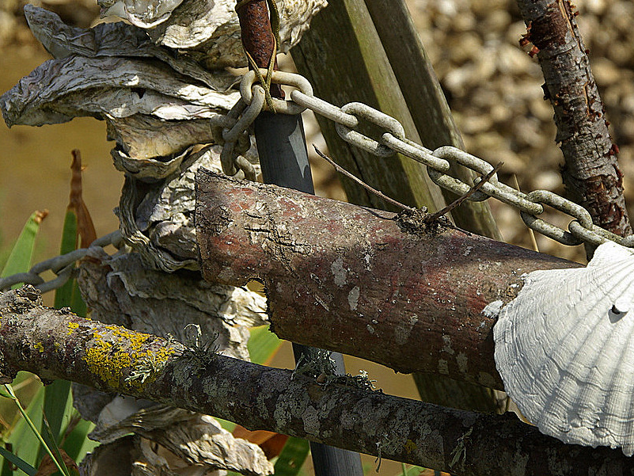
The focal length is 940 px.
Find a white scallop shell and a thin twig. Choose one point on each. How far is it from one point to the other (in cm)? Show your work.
White scallop shell: pixel (613, 352), depth ≈ 43.1 cm
Thin twig: pixel (361, 182), depth ≈ 52.5 cm
Difference in the image plane ≈ 14.3 cm
Depth difference = 52.5 - 43.1 = 9.4 cm
Distance = sqrt(difference in the image plane^2 + depth difference^2) = sqrt(14.3^2 + 9.4^2) = 17.1 cm
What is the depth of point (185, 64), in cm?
61.1
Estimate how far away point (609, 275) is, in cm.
45.0
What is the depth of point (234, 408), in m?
0.527
